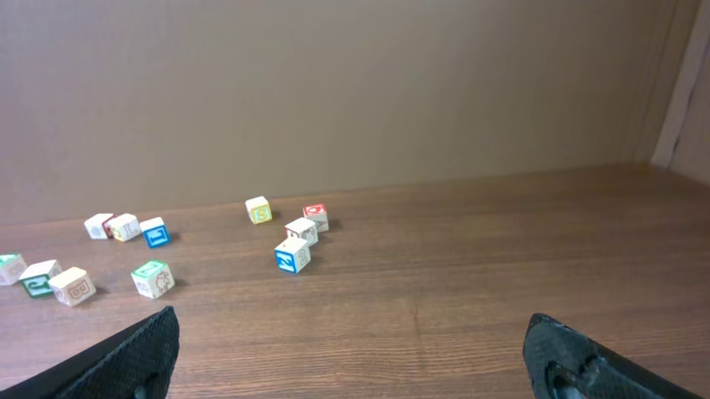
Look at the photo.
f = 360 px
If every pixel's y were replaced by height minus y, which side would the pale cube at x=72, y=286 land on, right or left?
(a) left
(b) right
(a) left

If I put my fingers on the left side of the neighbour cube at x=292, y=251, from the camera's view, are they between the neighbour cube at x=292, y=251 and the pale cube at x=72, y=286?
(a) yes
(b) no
(a) yes

